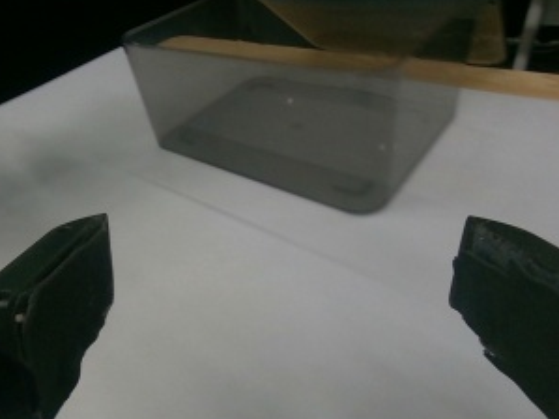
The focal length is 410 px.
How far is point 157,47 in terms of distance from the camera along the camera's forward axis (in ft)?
0.949

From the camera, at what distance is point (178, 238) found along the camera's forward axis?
27.7 cm

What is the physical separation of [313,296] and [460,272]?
0.472 ft

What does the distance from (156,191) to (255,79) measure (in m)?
0.126

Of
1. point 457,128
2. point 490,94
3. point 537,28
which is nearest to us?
point 457,128

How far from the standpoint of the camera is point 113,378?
201 mm

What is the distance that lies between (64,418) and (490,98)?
396 mm

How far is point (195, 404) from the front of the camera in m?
0.188

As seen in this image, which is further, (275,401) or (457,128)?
(457,128)

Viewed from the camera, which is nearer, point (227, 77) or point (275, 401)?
point (275, 401)

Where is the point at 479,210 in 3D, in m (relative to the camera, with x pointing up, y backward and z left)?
(-0.001, -0.269, -0.125)

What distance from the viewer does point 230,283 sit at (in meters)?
0.242

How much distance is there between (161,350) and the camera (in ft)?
0.692

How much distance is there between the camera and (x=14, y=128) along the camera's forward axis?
448 millimetres

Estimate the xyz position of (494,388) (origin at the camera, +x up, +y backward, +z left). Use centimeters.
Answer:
(-7.8, -18.5, -9.3)

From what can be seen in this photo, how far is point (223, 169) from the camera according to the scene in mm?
331

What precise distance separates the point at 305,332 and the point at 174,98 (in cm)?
20.6
